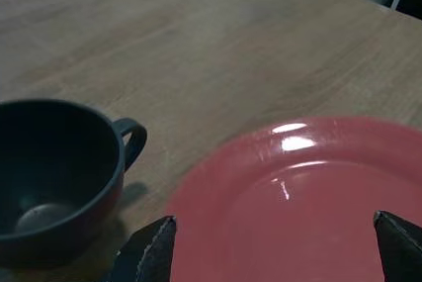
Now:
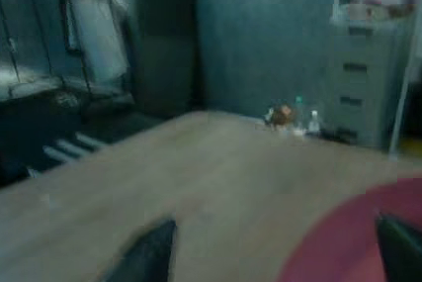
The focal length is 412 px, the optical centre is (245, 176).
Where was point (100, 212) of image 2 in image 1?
[54, 11]
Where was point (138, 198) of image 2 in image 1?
[99, 4]
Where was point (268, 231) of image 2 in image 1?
[234, 55]
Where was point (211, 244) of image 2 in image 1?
[172, 59]
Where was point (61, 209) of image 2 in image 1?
[9, 1]
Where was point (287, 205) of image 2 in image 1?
[259, 35]
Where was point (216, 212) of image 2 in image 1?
[183, 30]
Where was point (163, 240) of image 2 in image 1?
on the gripper
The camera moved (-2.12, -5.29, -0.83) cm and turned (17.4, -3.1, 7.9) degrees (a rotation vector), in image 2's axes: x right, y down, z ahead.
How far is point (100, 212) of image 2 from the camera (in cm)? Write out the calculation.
Match in image 1: (54, 11)
Lens distortion: small
With the camera's turn undone = (54, 11) rotated by (-17.4, 3.1, -7.9) degrees = (80, 169)
Parallax in y = 169 - 212 = -43 px
Pixels from centre = 169 - 176 = -7 px
Depth = (focal length * move down - pixels from centre * move ahead) / parallax = (412 * (-5.29) - (-7) * (-0.83)) / (-43) = (-2179.48 - 5.81) / (-43) = -2185.29 / (-43) = 50.8 cm
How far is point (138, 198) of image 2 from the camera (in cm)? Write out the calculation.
Match in image 1: (99, 4)
Lens distortion: small
With the camera's turn undone = (99, 4) rotated by (-17.4, 3.1, -7.9) degrees = (120, 157)
Parallax in y = 157 - 198 = -41 px
Pixels from centre = 157 - 176 = -19 px
Depth = (focal length * move down - pixels from centre * move ahead) / parallax = (412 * (-5.29) - (-19) * (-0.83)) / (-41) = (-2179.48 - 15.77) / (-41) = -2195.25 / (-41) = 53.5 cm
